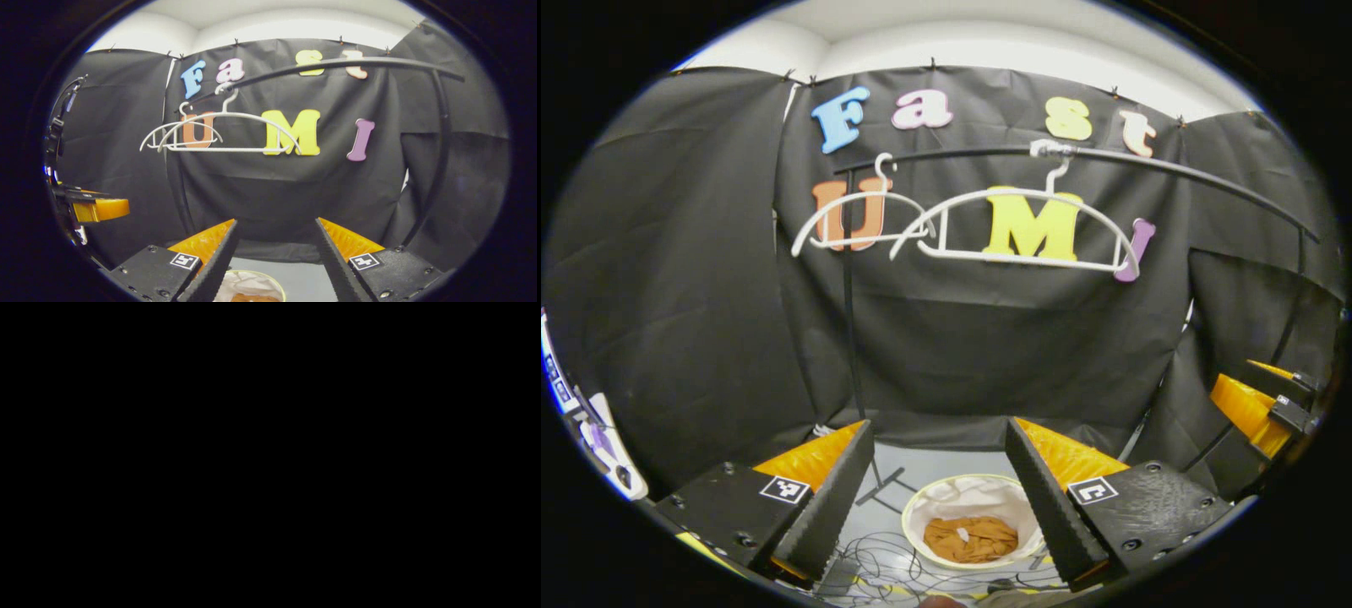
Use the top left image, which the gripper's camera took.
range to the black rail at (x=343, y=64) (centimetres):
19.3
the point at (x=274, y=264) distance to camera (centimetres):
114.7
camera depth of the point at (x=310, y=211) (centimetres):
98.6
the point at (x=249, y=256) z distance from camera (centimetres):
118.2
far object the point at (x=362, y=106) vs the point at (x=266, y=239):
point at (x=266, y=239)
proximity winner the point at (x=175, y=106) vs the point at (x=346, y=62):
point at (x=346, y=62)
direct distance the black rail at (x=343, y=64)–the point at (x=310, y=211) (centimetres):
103.0
